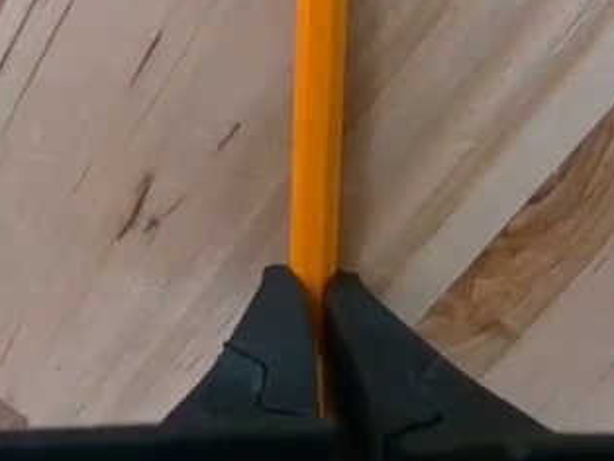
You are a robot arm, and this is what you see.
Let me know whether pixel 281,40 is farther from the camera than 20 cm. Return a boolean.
False

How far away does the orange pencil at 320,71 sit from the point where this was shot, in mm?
Approximately 90 mm

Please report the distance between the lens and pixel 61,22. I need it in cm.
Approximately 9.3 cm

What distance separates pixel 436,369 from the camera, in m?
Approximately 0.072 m

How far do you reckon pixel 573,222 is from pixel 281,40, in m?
Approximately 0.052 m

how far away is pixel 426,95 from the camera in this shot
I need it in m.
Approximately 0.094 m

